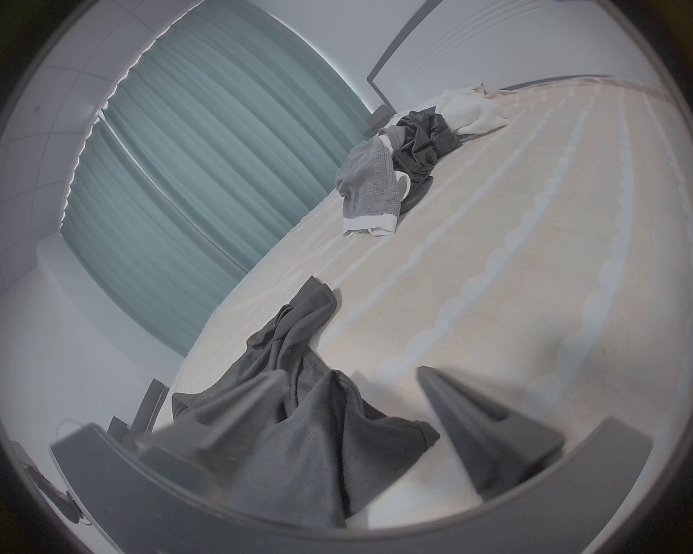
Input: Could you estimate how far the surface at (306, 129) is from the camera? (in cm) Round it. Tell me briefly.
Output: 119 cm.
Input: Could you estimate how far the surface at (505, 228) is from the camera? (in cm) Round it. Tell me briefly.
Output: 13 cm.
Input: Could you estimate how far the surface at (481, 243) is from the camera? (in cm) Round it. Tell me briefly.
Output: 14 cm.
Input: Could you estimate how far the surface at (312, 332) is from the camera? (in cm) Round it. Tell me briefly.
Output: 20 cm.
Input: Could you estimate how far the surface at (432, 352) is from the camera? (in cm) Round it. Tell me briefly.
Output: 11 cm.
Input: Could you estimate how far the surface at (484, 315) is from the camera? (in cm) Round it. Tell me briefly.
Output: 10 cm.
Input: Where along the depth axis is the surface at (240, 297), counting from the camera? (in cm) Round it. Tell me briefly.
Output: Roughly 75 cm.
